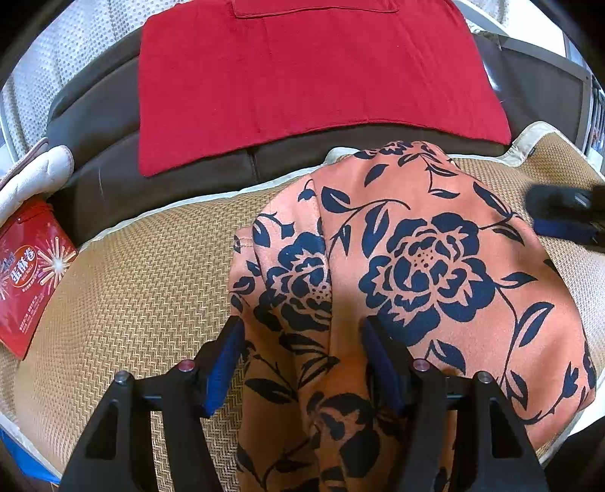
- hey which is further back, the spot at pixel [438, 100] or the spot at pixel [171, 381]
- the spot at pixel [438, 100]
- The spot at pixel [450, 340] or the spot at pixel [458, 97], which one's closer?
- the spot at pixel [450, 340]
- Checking: how far is the spot at pixel [443, 133] from my camera right now?
- 42.8 cm
